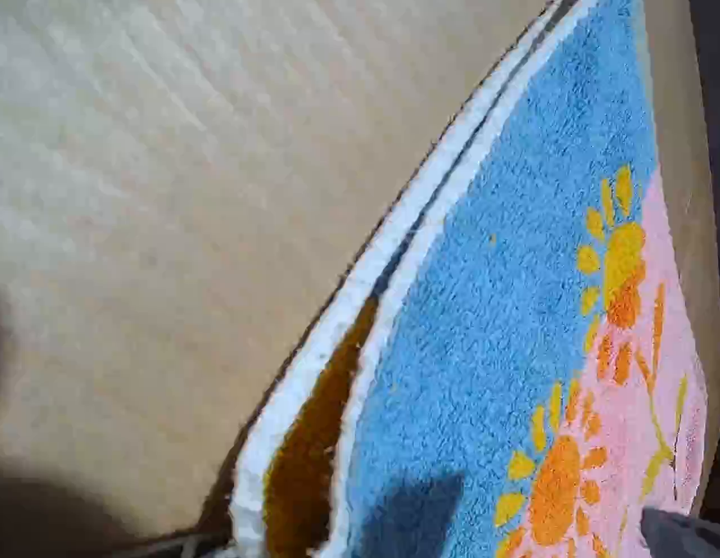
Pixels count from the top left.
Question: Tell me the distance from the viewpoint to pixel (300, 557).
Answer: around 4.2in

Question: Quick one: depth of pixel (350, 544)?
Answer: around 4.3in

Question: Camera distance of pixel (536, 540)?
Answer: around 7.3in

